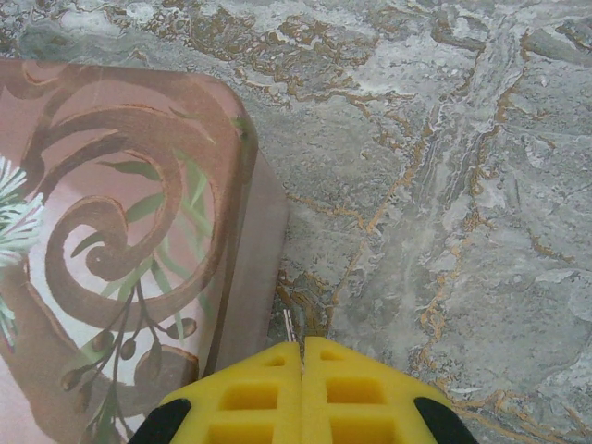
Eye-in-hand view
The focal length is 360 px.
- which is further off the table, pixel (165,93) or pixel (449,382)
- Pixel (165,93).
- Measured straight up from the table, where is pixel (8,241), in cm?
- 8.4cm.
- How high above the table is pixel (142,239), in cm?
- 8.3cm.
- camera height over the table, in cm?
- 15.8cm.
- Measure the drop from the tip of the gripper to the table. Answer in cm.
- 6.0cm.
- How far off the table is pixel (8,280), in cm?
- 8.4cm.
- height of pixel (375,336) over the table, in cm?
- 0.0cm.
